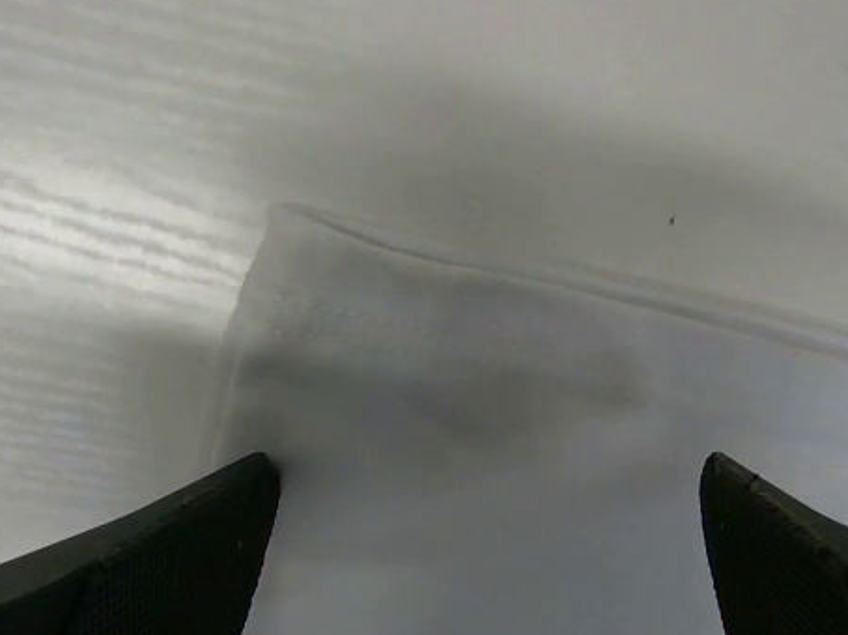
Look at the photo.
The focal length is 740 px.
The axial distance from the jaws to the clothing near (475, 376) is 0.020 metres.
